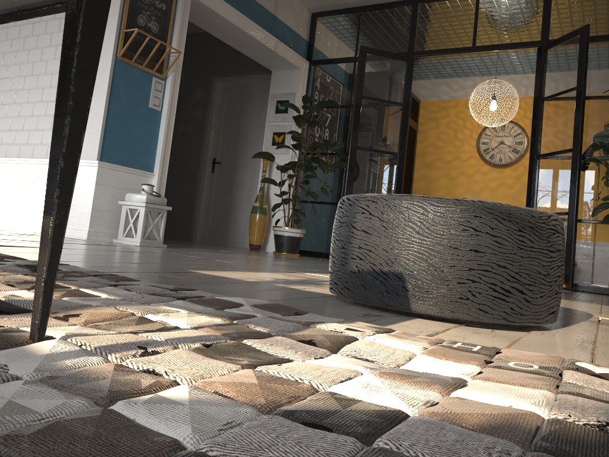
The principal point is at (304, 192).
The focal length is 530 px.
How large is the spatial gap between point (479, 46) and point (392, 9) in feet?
3.76

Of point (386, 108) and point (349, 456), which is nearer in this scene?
point (349, 456)

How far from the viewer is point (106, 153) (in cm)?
401

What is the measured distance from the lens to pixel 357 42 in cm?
618

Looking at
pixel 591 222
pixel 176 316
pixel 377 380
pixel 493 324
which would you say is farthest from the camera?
pixel 591 222

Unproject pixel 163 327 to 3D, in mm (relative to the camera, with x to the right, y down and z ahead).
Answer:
(-217, 207, 808)

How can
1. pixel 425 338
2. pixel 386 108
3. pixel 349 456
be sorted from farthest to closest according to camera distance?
pixel 386 108 > pixel 425 338 > pixel 349 456

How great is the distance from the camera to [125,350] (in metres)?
0.63

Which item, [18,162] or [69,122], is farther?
[18,162]

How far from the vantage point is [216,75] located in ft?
24.1

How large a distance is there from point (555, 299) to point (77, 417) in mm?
1409

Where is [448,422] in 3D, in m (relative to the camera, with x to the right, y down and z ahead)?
(0.14, 0.22, 0.51)

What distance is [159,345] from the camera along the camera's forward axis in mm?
669

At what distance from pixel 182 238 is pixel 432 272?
6213 millimetres

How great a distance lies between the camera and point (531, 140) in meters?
5.09

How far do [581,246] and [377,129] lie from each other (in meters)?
2.26

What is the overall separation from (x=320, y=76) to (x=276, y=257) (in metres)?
2.58

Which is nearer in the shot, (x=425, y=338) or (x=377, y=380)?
(x=377, y=380)

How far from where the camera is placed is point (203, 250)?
172 inches

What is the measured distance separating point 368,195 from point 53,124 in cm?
105

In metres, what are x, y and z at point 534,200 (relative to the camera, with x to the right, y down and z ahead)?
(2.17, 0.07, 4.95)

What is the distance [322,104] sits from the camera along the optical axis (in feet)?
18.6

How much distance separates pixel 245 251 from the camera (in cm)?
541
